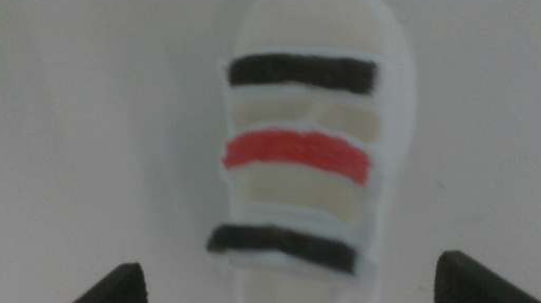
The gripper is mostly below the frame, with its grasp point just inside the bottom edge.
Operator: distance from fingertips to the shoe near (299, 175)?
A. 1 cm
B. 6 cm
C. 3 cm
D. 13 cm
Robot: C. 3 cm
